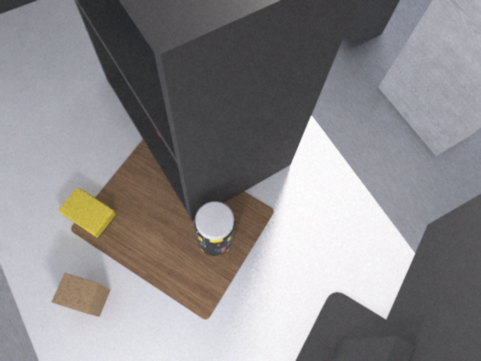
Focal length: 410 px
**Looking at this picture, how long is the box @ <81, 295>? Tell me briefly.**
9 cm.

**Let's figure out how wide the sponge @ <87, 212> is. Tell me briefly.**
About 6 cm across.

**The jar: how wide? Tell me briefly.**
Something like 7 cm.

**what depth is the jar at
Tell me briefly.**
Roughly 71 cm from the viewpoint.

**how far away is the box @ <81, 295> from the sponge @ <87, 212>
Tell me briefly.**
~18 cm

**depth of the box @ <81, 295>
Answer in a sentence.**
The camera is 72 cm from the box @ <81, 295>.

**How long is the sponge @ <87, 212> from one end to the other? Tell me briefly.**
About 10 cm.

